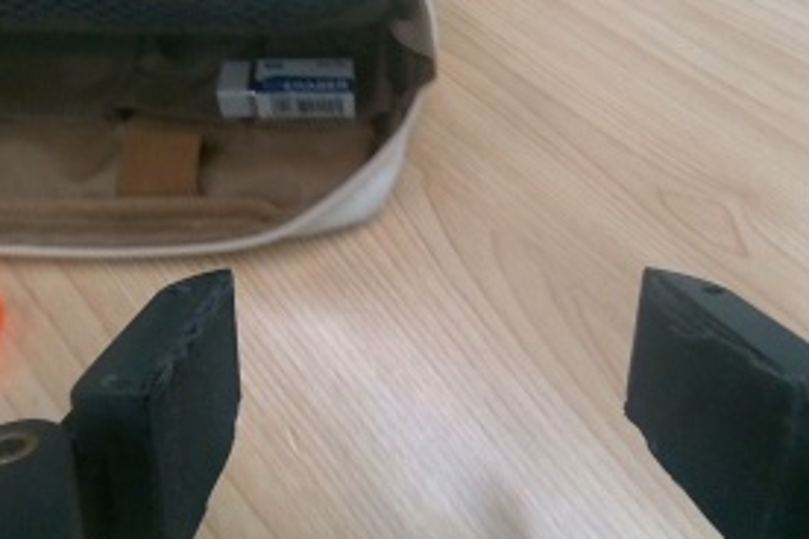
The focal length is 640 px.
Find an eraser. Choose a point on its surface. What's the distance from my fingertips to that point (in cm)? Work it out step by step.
Where the fingertips would meet: at (430, 311), depth ≈ 11.2 cm
Eraser: at (285, 89), depth ≈ 20.0 cm
Forward = object depth − fingertip depth = 20.0 − 11.2 = 8.8 cm
Right of the fingertips ≈ -3.8 cm
Down from the fingertips ≈ -6.5 cm
Distance = √(forward² + right² + down²) = √(8.8² + (-3.8)² + (-6.5)²) = 11.6 cm
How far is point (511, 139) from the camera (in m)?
0.208
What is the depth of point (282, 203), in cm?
18.9
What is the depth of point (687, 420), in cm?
8.6
